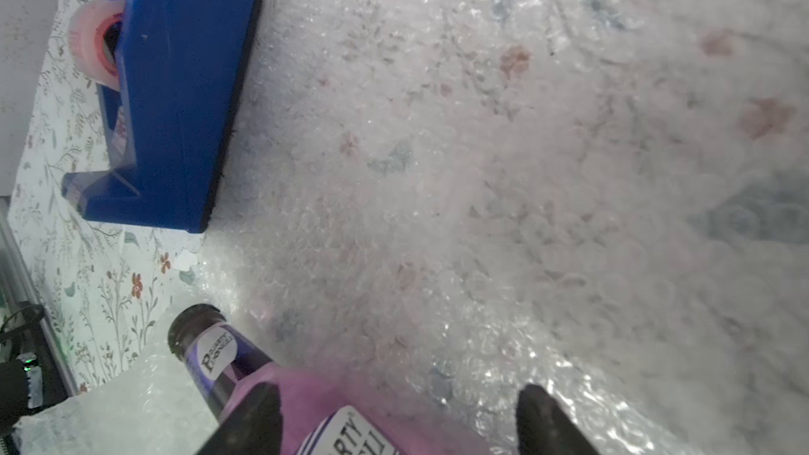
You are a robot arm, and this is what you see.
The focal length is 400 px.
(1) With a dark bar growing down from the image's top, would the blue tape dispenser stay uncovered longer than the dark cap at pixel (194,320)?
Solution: No
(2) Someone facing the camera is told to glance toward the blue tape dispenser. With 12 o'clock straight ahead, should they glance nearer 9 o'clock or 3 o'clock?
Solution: 3 o'clock
